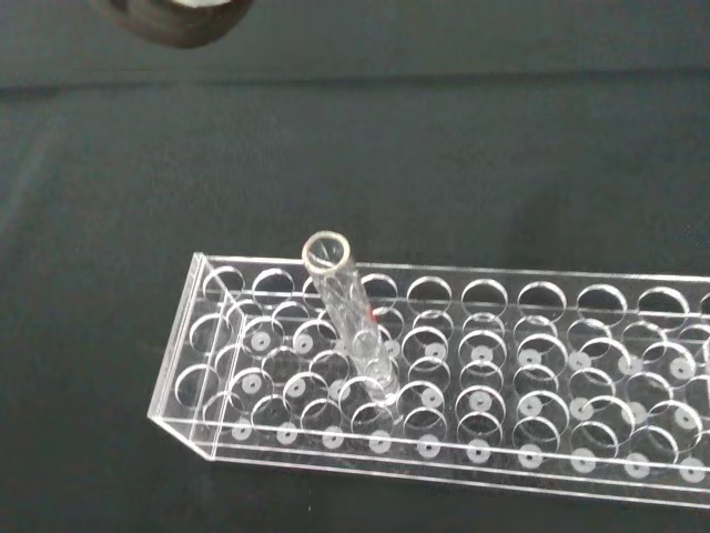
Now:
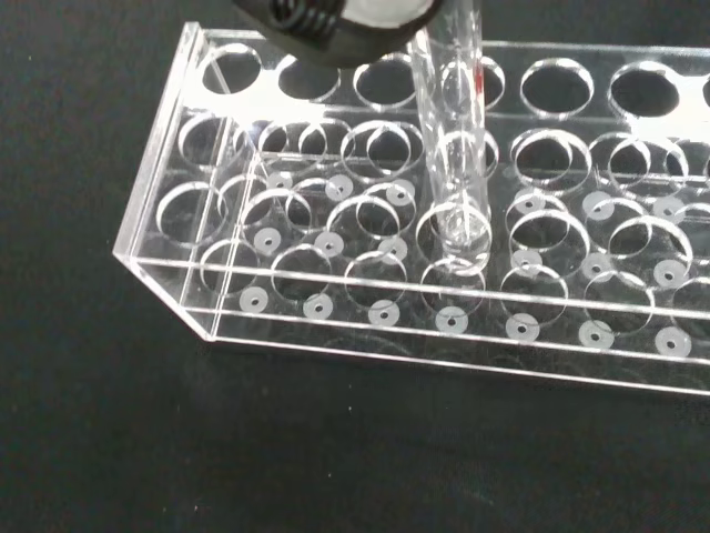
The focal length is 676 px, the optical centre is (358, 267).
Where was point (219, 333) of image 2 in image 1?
[216, 454]
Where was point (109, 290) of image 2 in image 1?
[139, 423]
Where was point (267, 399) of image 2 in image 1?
[251, 503]
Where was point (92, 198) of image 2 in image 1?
[126, 353]
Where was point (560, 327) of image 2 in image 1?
[455, 445]
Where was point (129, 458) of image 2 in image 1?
out of view
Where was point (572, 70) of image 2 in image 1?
[441, 283]
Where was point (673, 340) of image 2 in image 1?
[531, 454]
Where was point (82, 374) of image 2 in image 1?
[120, 487]
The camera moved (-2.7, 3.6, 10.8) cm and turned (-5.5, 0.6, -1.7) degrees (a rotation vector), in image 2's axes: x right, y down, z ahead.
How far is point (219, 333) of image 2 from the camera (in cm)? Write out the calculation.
In image 1: (216, 454)
Lens distortion: small
With the camera's turn undone = (216, 454) rotated by (5.5, -0.6, 1.7) degrees = (207, 382)
Parallax in y = 382 − 333 = 49 px
Pixels from centre = 382 − 267 = 115 px
Depth = (focal length × move down − pixels from centre × move ahead) / parallax = (676 × 3.6 − 115 × 10.8) / 49 = (2433.6 − 1242) / 49 = 1191.6 / 49 = 24.3 cm
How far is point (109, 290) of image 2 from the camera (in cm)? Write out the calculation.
In image 1: (139, 423)
Lens distortion: small
With the camera's turn undone = (139, 423) rotated by (5.5, -0.6, 1.7) degrees = (131, 350)
Parallax in y = 350 − 290 = 60 px
Pixels from centre = 350 − 267 = 83 px
Depth = (focal length × move down − pixels from centre × move ahead) / parallax = (676 × 3.6 − 83 × 10.8) / 60 = (2433.6 − 896.4) / 60 = 1537.2 / 60 = 25.6 cm
